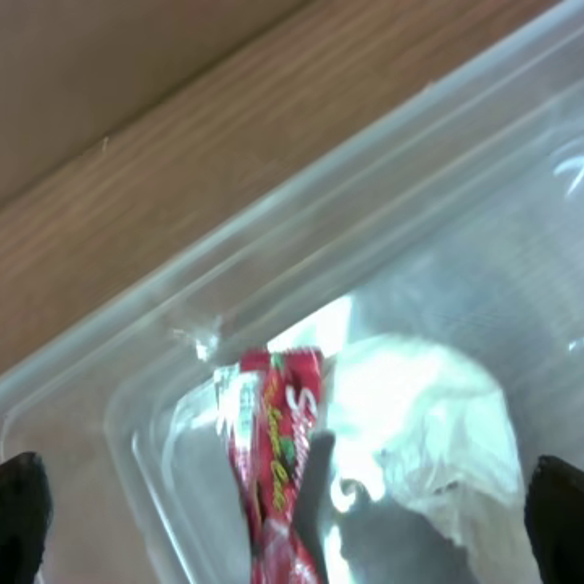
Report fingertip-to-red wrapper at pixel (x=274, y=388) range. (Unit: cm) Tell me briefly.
10.6 centimeters in a straight line.

